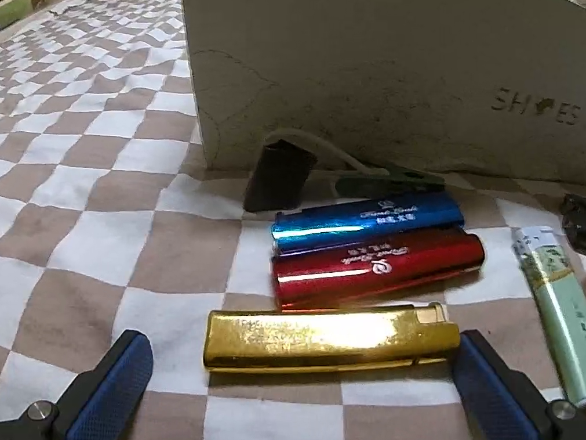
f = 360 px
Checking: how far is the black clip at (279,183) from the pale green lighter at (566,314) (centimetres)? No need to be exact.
12 cm
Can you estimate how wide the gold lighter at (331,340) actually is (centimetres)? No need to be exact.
2 cm
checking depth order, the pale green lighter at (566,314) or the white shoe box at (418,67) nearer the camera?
the pale green lighter
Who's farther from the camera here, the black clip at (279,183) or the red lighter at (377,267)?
the black clip
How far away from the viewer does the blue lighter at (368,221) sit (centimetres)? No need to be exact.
14 cm
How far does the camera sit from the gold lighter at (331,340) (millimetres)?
99 mm
